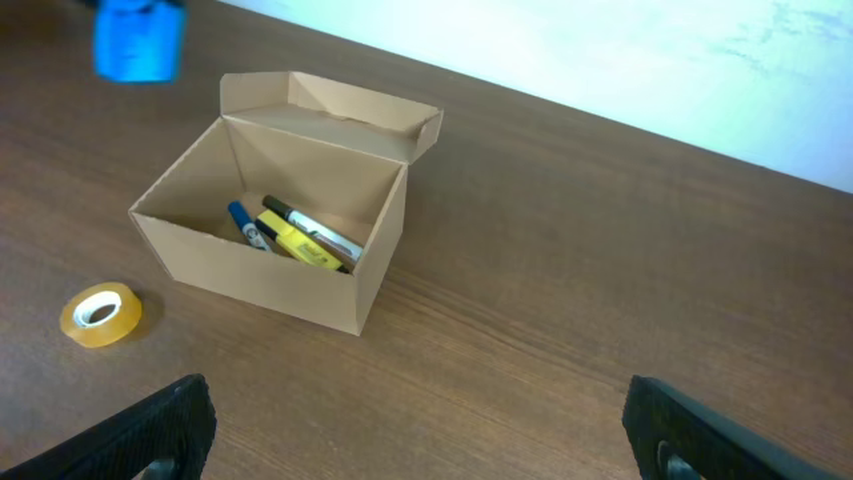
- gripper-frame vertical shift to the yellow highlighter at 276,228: down 0.11 meters
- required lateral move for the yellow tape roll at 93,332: left
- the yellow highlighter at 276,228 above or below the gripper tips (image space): above
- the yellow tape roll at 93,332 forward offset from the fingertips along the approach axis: 0.22 meters
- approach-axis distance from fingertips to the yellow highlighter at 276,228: 0.34 meters
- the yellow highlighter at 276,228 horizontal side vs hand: left
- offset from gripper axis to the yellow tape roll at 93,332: left 0.28 meters, down 0.15 meters
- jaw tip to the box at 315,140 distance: 0.35 meters
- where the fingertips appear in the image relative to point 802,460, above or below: above
